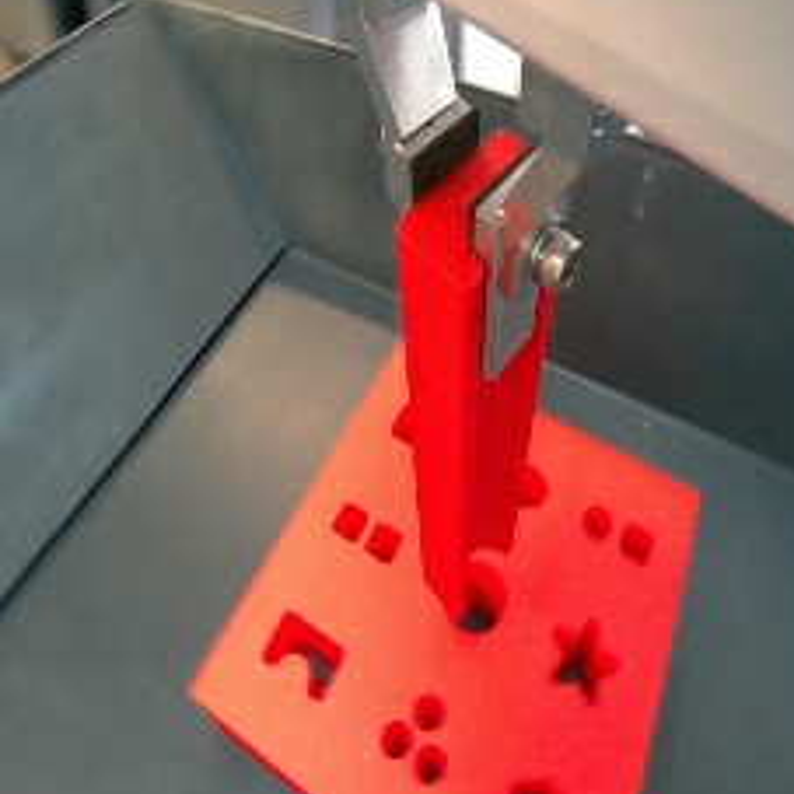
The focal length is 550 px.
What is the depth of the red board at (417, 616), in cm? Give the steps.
Real size ≈ 22.6 cm
Edge pixels: (278, 546), (647, 731)
Size in pixels = √((647 - 278)² + (731 - 546)²) = 413 px
Distance from the camera = focal length × real size / size in pixels = 550 × 22.6 / 413 = 30.1 cm
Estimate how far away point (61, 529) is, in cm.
40.2
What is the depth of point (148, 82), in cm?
48.7
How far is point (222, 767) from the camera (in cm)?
32.6
